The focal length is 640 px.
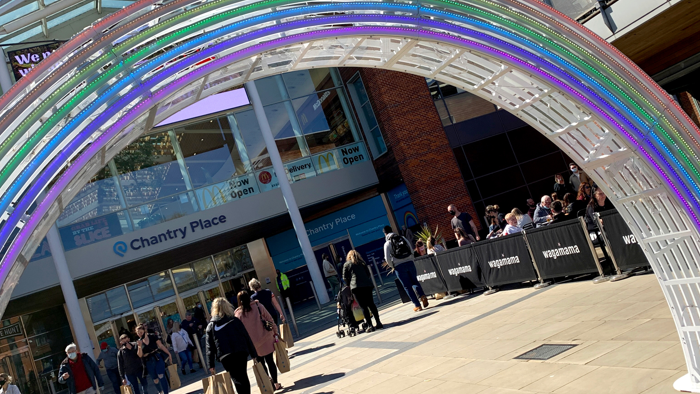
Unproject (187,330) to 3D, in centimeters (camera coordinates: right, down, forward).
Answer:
(-460, 377, 1830)

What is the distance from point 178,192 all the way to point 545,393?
65.0 ft

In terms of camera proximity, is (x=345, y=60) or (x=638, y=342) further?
(x=638, y=342)

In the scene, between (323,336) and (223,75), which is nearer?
(223,75)

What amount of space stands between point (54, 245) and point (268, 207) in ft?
26.5

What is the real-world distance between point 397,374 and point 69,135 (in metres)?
5.55

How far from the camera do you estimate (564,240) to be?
450 inches

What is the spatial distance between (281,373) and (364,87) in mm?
17359

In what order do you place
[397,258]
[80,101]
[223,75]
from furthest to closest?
[397,258], [223,75], [80,101]

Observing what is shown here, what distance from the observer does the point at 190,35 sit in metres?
4.49

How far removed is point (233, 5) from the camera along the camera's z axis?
464 centimetres

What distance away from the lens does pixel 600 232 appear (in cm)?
1075

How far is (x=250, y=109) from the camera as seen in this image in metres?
25.5

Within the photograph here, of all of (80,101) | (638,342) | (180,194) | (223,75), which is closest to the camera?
(80,101)

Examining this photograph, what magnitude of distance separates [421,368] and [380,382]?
0.57m

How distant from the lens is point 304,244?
73.8 ft

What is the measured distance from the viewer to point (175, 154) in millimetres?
24322

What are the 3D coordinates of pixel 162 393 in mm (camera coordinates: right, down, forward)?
(-3816, 3996, 13202)

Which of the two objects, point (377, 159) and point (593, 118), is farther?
point (377, 159)

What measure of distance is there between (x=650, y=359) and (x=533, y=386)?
42.7 inches

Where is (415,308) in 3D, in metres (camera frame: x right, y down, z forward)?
(1.42, 2.40, 14.11)

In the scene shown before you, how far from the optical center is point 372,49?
5.52m

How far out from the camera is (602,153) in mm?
5445
